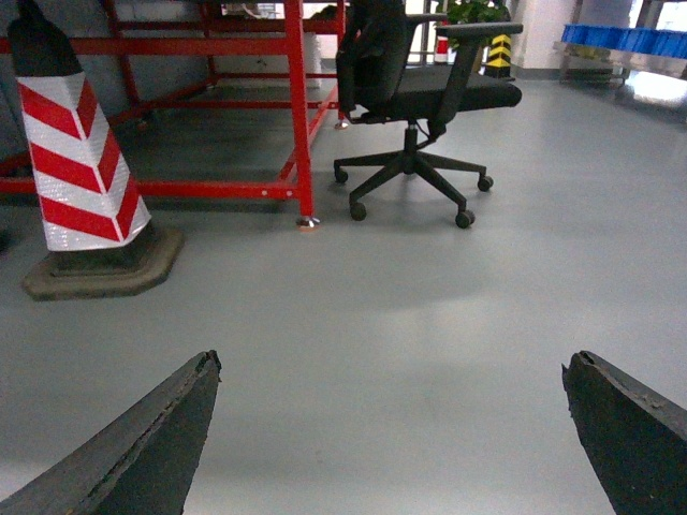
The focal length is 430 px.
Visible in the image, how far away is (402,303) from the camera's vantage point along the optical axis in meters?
1.09

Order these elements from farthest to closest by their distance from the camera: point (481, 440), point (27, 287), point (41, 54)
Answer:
point (27, 287), point (41, 54), point (481, 440)

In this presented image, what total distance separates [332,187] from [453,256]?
26.97 inches

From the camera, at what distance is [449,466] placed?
2.370 feet

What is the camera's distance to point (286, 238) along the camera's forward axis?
1.39 m

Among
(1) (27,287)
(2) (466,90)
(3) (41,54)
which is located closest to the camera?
(3) (41,54)

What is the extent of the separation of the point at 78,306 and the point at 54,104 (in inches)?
19.17

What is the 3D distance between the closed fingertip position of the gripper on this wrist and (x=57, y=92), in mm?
1187

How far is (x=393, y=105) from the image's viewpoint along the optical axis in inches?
50.94

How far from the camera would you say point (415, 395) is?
84.4cm

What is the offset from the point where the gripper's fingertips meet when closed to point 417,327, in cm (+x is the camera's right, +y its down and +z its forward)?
(14.9, 11.9, 90.7)

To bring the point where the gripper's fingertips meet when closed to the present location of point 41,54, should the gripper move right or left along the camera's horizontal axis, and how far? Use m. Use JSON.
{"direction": "left", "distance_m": 0.688}

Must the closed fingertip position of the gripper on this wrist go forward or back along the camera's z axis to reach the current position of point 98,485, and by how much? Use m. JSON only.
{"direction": "back", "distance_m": 0.037}

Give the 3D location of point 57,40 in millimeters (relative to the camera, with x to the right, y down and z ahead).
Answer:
(-659, -515, 966)

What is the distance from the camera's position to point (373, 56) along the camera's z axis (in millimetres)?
1346

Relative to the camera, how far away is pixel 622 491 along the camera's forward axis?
82mm

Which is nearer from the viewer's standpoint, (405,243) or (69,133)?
(69,133)

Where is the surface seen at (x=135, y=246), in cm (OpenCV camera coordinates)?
(-59.4, -5.9, 119.0)

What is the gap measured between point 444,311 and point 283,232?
624mm

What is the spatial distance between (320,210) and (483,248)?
592mm

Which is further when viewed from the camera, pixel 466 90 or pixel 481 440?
pixel 466 90

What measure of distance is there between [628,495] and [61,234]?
130.7 cm

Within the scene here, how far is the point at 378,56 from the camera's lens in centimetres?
131.0

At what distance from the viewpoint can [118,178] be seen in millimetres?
1143

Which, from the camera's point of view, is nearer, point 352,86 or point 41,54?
point 41,54

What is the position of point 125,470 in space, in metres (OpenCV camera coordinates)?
(-0.036, 0.033, 0.069)

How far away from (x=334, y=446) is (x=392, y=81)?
1.01 m
